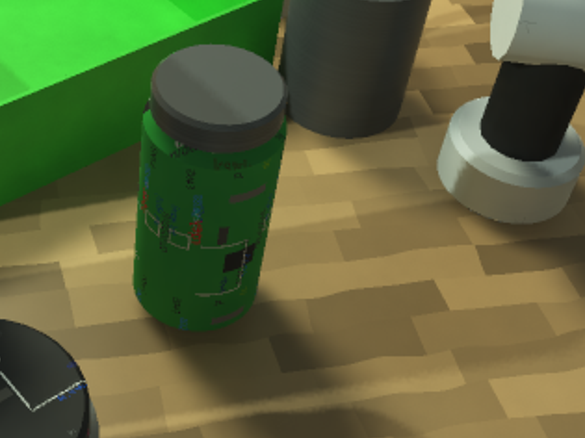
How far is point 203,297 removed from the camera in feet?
1.57

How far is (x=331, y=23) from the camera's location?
568 millimetres

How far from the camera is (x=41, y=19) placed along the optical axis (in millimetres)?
654

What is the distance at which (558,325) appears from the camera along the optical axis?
54.2 cm

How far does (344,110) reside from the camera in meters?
0.60
